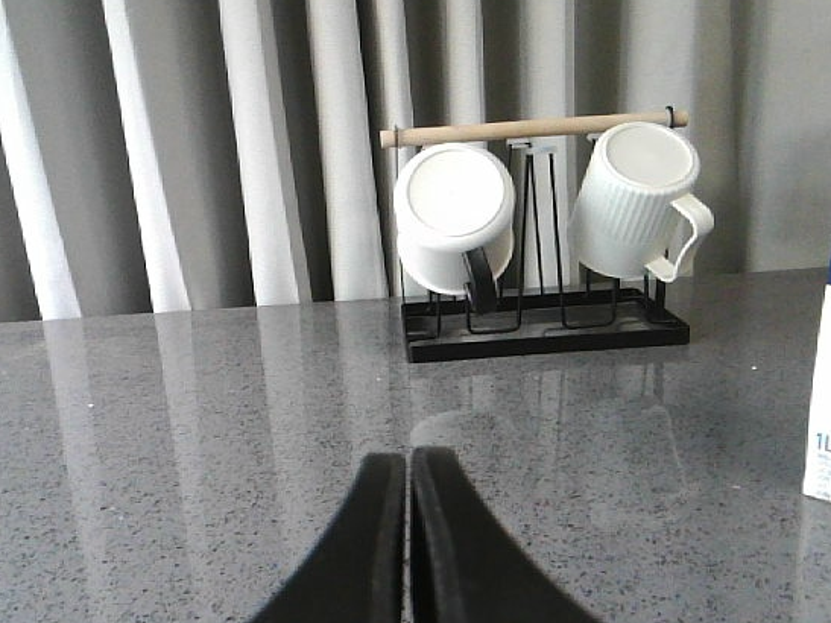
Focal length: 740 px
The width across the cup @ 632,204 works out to 4.0 inches.
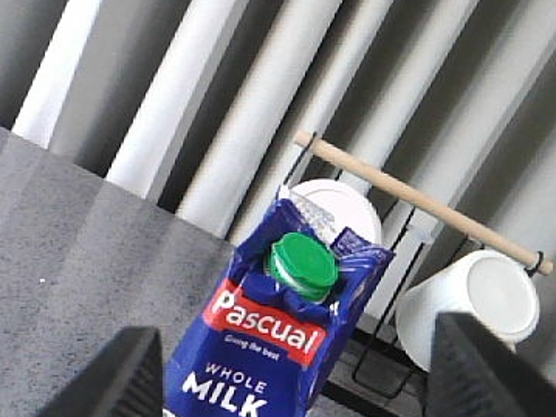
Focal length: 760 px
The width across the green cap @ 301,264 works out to 1.2 inches.
